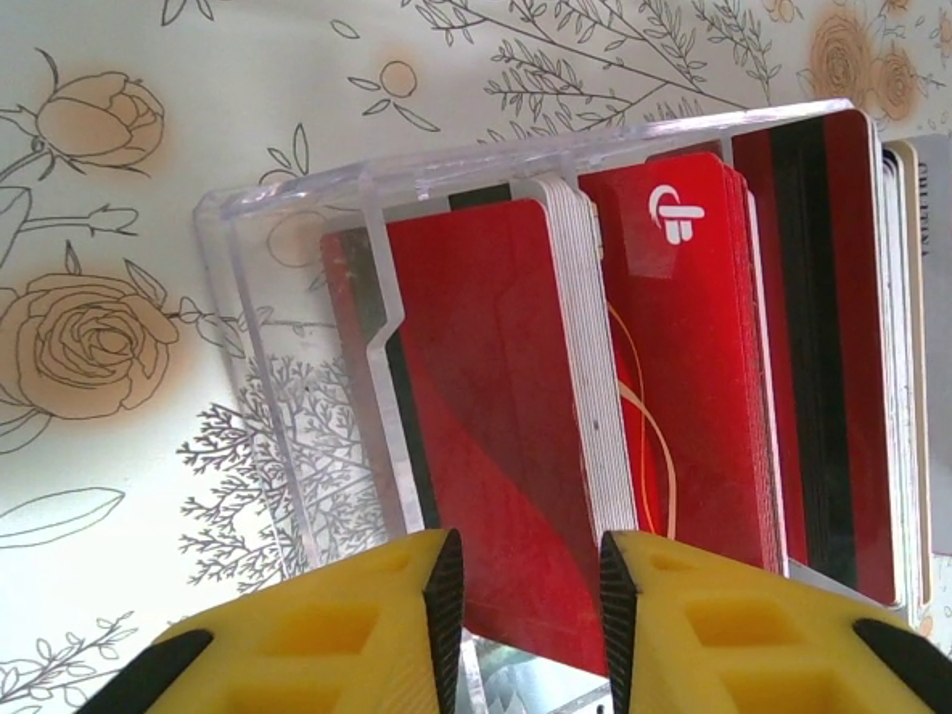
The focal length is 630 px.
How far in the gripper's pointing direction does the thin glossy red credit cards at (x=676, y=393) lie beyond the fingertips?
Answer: 3.3 cm
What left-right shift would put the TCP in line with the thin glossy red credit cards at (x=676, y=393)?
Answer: 2.8 cm to the right
